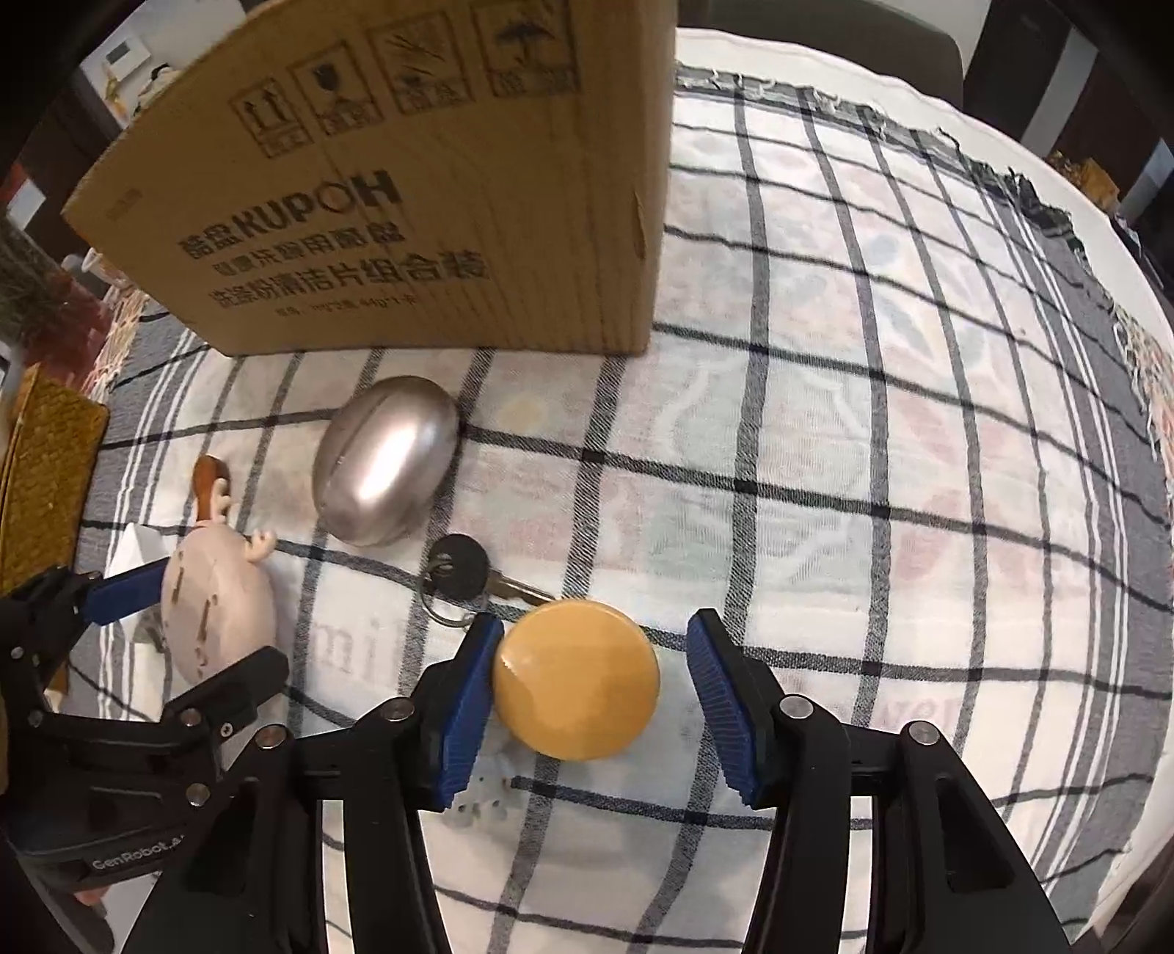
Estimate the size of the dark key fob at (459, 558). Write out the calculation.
Real span ≈ 2.2 cm
Endpoints: (459, 533), (459, 601)
Span in pixels = 601 - 533 = 68 px
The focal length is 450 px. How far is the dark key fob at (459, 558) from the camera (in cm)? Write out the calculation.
Depth = focal length × real span / span in pixels = 450 × 2.2 / 68 = 14.6 cm
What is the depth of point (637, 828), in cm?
12.1
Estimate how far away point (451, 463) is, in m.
0.157
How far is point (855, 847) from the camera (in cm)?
11.0
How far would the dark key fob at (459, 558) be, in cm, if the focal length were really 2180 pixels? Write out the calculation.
Depth = focal length × real span / span in pixels = 2180 × 2.2 / 68 = 70.5 cm
